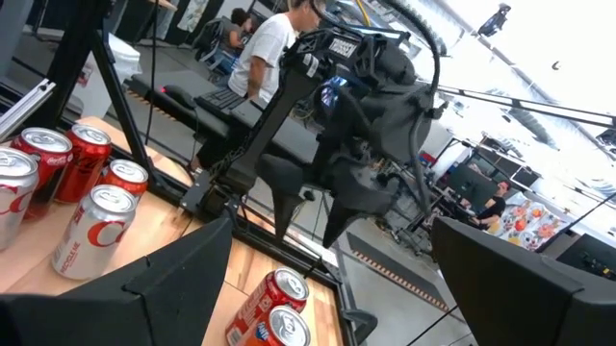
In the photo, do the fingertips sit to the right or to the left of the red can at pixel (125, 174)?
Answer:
right
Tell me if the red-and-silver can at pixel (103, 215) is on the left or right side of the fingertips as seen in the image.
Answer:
left
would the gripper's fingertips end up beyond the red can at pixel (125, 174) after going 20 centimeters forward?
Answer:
No
